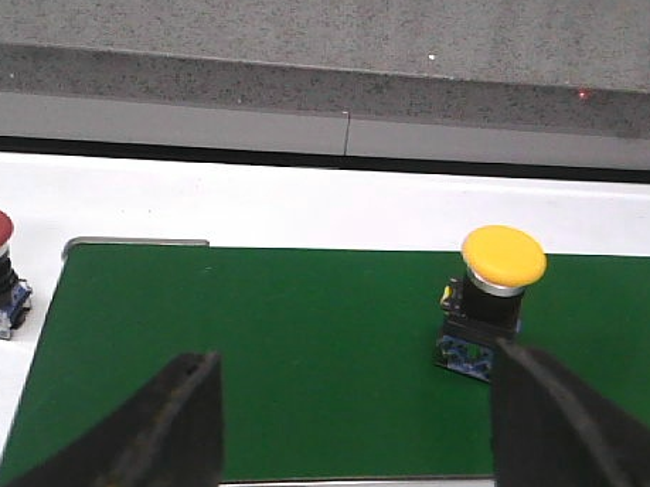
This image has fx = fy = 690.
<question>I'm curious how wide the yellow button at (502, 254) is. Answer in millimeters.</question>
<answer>38 millimeters wide.</answer>
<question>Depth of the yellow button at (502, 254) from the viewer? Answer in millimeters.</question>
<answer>324 millimeters from the camera.</answer>
